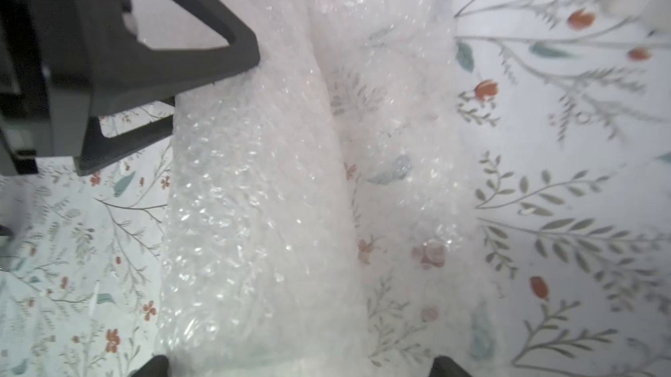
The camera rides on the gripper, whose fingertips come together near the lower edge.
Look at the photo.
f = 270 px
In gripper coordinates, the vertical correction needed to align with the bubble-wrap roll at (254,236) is 3.8 cm up.
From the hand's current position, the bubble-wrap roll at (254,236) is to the left.
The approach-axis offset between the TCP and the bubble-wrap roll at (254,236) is 2.6 cm.
